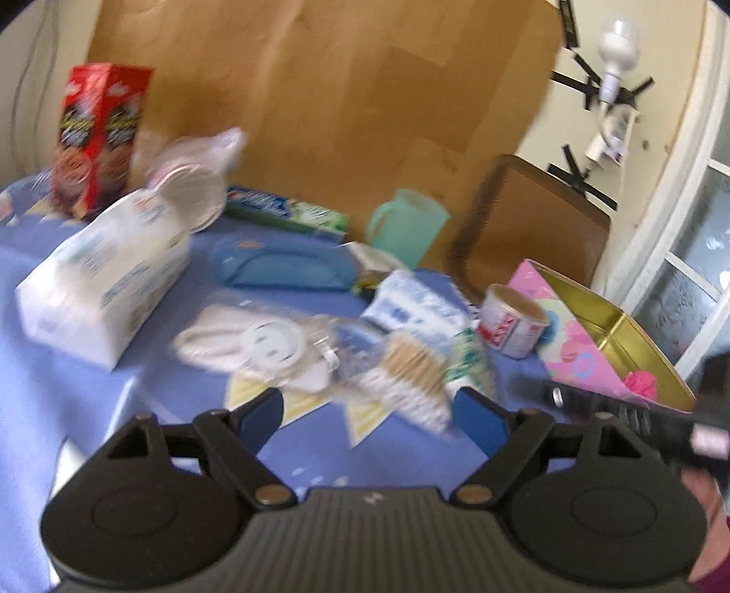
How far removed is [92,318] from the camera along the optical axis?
0.487ft

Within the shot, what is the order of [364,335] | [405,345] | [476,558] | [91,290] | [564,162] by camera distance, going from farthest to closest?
[564,162]
[364,335]
[405,345]
[91,290]
[476,558]

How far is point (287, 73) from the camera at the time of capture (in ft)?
1.314

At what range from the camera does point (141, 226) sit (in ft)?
0.689

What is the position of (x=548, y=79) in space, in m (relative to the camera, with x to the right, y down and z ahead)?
(0.305, -0.404, 0.429)

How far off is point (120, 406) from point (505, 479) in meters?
0.205

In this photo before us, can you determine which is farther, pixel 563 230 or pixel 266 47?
pixel 563 230

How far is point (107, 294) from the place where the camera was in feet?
0.546

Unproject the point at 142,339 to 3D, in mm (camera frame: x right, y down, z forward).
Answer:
(-169, 21, 206)

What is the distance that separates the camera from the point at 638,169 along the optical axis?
552mm

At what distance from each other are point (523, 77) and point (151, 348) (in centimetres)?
62.8

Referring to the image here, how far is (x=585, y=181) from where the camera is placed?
55.8 cm

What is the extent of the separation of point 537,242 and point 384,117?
14.24 inches

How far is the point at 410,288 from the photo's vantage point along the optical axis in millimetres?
344

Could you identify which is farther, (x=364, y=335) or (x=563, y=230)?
(x=563, y=230)

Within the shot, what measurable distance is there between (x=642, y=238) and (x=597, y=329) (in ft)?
0.946

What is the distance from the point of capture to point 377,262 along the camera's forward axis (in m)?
0.403

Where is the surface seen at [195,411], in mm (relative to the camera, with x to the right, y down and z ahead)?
(-111, 63, 184)

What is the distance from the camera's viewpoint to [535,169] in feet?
1.729

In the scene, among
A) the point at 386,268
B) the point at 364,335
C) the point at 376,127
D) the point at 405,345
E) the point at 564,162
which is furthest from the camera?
the point at 564,162

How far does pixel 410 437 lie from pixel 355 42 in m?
0.512

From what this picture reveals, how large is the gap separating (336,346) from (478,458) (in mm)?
146

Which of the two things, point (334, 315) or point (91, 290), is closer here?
point (91, 290)
